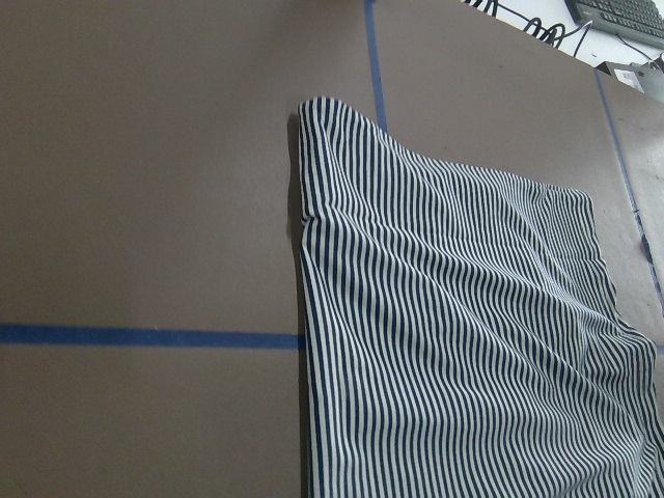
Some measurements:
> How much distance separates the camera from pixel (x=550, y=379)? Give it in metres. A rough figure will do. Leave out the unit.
0.42
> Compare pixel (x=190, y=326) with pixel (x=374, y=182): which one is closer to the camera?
pixel (x=190, y=326)
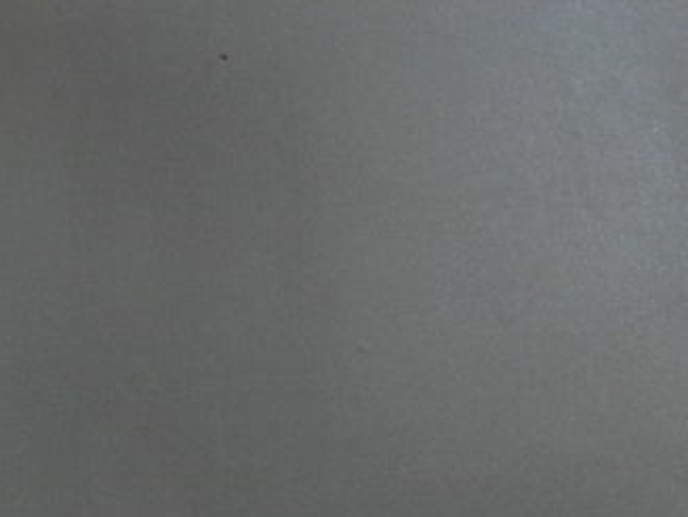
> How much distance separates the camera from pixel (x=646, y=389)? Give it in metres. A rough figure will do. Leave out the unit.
0.30
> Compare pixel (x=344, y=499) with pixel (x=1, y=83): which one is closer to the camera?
pixel (x=344, y=499)
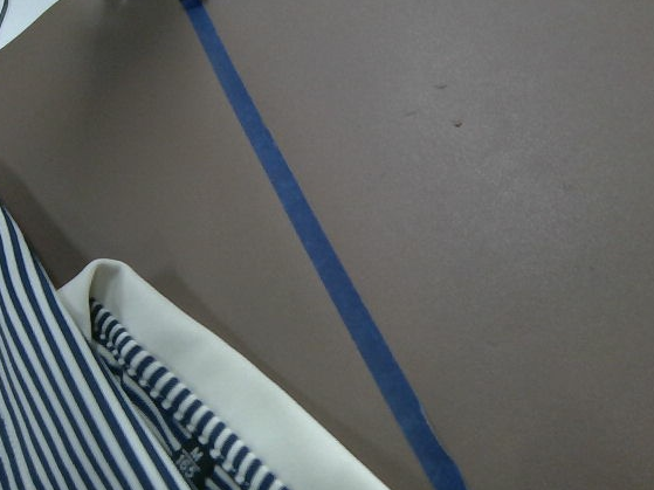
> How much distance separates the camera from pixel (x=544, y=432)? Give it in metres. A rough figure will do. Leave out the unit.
0.17
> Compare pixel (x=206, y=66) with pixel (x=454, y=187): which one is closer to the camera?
pixel (x=454, y=187)
